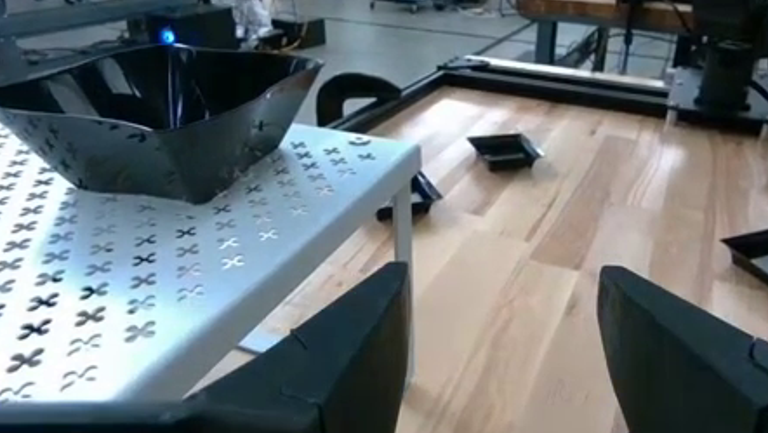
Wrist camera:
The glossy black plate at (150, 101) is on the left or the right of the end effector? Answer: Left
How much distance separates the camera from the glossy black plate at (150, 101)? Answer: 234 mm
